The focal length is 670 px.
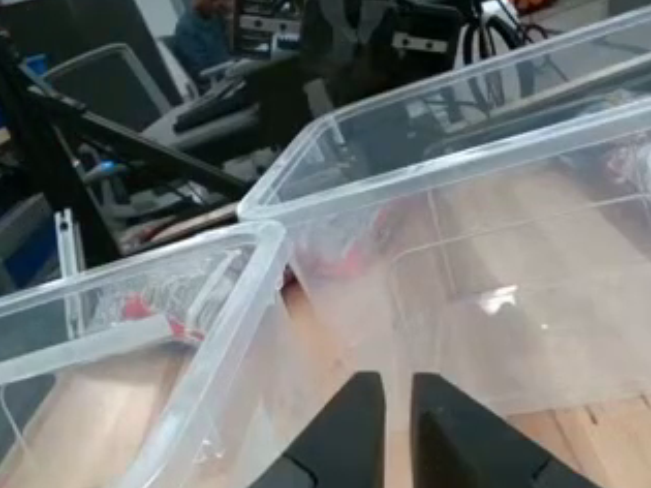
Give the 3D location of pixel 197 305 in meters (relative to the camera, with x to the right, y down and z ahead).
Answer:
(-0.059, 0.028, 0.308)

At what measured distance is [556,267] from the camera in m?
0.291

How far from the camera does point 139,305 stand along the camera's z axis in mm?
321

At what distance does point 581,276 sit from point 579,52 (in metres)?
0.168

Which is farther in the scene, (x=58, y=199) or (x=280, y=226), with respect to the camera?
(x=58, y=199)

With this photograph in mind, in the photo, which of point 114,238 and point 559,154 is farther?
point 114,238

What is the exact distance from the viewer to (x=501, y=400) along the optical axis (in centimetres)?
33.6

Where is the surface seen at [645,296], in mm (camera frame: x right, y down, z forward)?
(139, 23, 288)

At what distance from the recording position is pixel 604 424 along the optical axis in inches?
12.25

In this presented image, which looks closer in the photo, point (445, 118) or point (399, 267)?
point (399, 267)

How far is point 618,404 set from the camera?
1.044 ft

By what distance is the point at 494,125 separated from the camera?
1.369 feet

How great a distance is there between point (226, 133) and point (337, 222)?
96.1 cm

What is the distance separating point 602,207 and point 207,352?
0.529ft

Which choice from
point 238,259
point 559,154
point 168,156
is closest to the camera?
point 559,154

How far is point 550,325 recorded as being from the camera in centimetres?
30.8

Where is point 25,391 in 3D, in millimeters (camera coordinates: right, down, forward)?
(-165, 82, 366)

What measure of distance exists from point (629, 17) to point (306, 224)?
0.760 feet

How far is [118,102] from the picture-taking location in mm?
2706

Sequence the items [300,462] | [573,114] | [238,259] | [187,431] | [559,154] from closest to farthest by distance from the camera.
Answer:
1. [300,462]
2. [187,431]
3. [559,154]
4. [238,259]
5. [573,114]

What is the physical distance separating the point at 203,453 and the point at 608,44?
0.335m

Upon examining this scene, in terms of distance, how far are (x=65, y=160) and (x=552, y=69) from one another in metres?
0.553

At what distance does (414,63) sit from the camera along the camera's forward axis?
0.578 m
